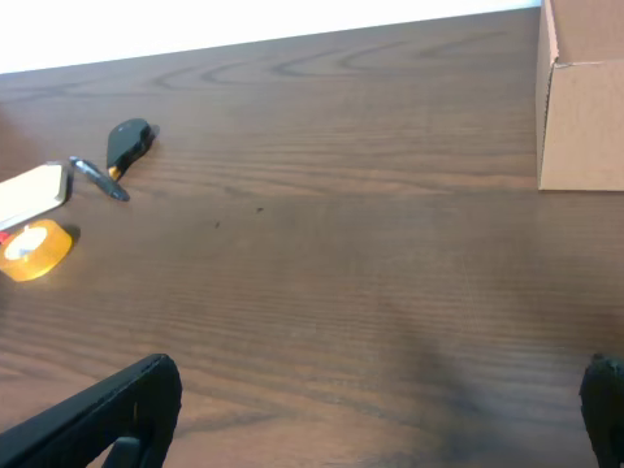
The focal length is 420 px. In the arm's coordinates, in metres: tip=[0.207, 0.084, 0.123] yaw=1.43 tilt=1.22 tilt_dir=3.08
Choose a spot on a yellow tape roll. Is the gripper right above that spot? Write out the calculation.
Yellow tape roll: at (33, 251)
Where the gripper would land: below the picture
Offset right in the picture ≈ -0.317 m
Offset up in the picture ≈ 0.192 m
Picture right, in the arm's axes = (cos(yaw), sin(yaw)) = (cos(1.43), sin(1.43)) = (0.140, 0.990)
Picture up, in the arm's axes = (-sin(yaw), cos(yaw)) = (-0.990, 0.140)
Move = offset right × picture right + offset up × picture up = -0.317 × (0.140, 0.990) + 0.192 × (-0.990, 0.140) = (-0.234, -0.287) m
New position = tip + move = (0.207, 0.084) + (-0.234, -0.287) = (-0.027, -0.203) m
Length of the move = √((-0.234)² + (-0.287)²) = 0.370 m
Lined up (within 0.02 m)? 0.370 ≥ 0.02, so no
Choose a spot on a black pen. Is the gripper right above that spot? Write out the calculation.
Black pen: at (105, 182)
Where the gripper would land: below the picture
Offset right in the picture ≈ -0.306 m
Offset up in the picture ≈ 0.293 m
Picture right, in the arm's axes = (cos(yaw), sin(yaw)) = (cos(1.43), sin(1.43)) = (0.140, 0.990)
Picture up, in the arm's axes = (-sin(yaw), cos(yaw)) = (-0.990, 0.140)
Move = offset right × picture right + offset up × picture up = -0.306 × (0.140, 0.990) + 0.293 × (-0.990, 0.140) = (-0.333, -0.262) m
New position = tip + move = (0.207, 0.084) + (-0.333, -0.262) = (-0.126, -0.178) m
Length of the move = √((-0.333)² + (-0.262)²) = 0.424 m
Lined up (within 0.02 m)? 0.424 ≥ 0.02, so no
